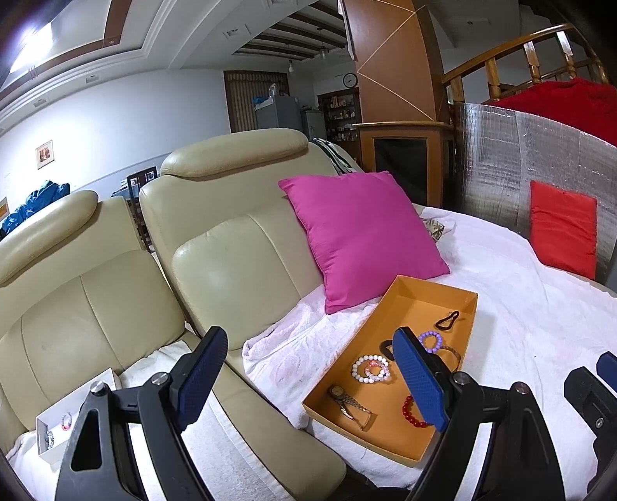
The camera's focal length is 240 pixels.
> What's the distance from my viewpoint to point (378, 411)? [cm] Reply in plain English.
It's 31.1 centimetres away.
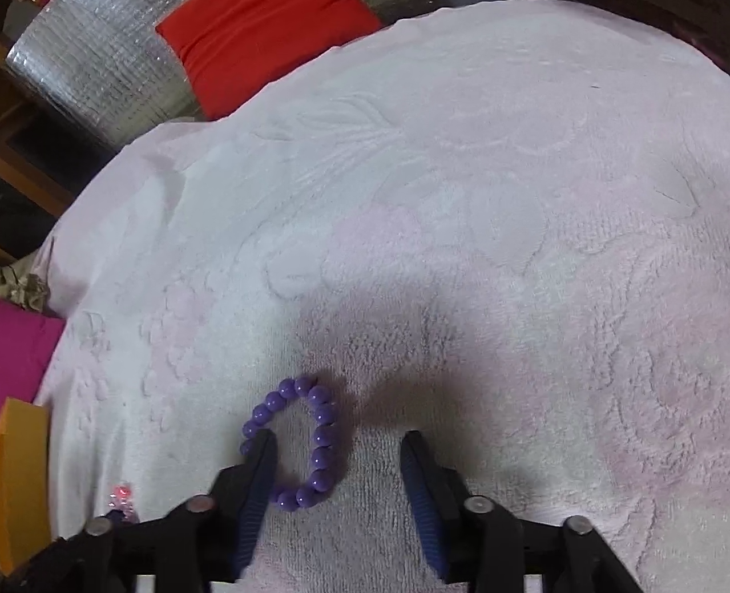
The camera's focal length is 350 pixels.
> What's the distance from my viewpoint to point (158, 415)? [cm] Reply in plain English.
It's 19.8 centimetres away.
